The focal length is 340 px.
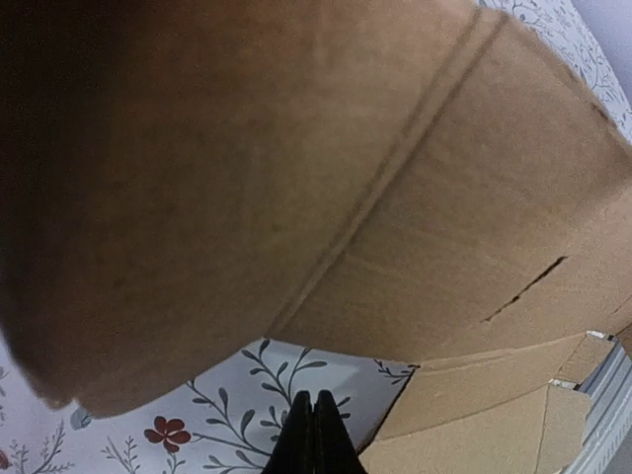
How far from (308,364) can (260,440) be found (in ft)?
0.143

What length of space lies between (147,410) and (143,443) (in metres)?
0.018

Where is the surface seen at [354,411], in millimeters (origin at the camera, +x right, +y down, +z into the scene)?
(20, 88, 149)

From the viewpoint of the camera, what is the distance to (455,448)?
143 millimetres

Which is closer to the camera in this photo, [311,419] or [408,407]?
[311,419]

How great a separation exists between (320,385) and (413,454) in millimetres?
64

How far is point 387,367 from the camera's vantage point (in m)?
0.159

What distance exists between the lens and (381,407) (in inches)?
6.05

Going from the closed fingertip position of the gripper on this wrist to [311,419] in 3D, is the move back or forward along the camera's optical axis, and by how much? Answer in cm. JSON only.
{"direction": "back", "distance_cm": 1.7}

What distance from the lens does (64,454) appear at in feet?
0.338

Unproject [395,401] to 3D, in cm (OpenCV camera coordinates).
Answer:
(4.3, 8.8, 15.7)

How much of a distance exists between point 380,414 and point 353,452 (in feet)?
0.341

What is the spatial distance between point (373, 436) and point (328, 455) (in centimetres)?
10.8

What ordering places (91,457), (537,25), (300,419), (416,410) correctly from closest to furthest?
(300,419) < (91,457) < (416,410) < (537,25)

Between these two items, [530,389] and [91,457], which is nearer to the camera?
[91,457]

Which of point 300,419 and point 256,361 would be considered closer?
point 300,419

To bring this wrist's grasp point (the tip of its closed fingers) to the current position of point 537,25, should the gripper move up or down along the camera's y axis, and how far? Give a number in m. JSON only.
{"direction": "up", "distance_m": 0.310}

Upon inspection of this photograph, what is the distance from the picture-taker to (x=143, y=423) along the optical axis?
0.120 meters

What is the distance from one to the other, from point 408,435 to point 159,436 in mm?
122

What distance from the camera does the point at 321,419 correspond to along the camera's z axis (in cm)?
7.5

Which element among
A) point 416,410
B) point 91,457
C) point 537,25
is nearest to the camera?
point 91,457

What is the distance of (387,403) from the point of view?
0.155 m

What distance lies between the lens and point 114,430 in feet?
0.375

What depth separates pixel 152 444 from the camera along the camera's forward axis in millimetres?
118

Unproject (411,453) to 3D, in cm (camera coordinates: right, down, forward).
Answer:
(5.0, 11.3, 14.2)

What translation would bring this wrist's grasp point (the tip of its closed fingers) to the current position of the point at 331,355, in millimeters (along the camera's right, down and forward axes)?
(8, 6, 60)

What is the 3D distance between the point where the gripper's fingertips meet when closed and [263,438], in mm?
64
